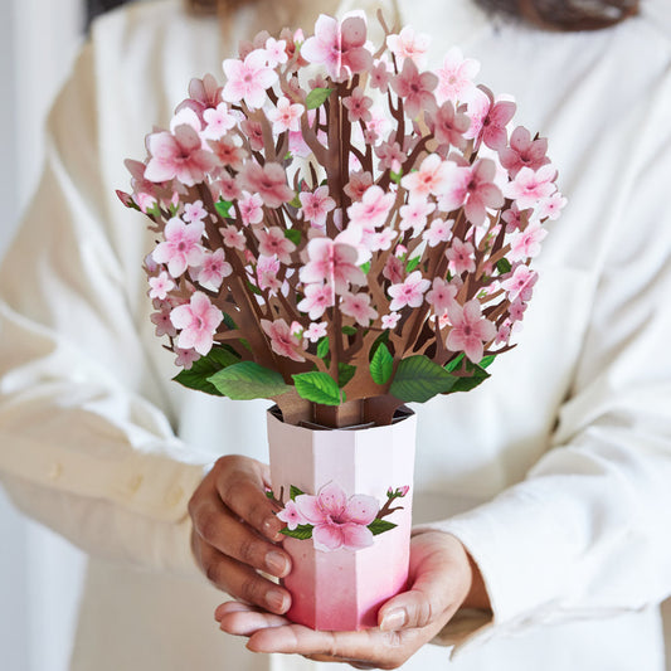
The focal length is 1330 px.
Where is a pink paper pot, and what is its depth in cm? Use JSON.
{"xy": [345, 516], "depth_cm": 65.0}
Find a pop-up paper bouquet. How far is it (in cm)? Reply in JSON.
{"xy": [341, 271], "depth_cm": 58.5}
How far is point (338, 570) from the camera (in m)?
0.68
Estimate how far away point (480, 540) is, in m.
0.81
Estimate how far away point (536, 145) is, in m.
0.62
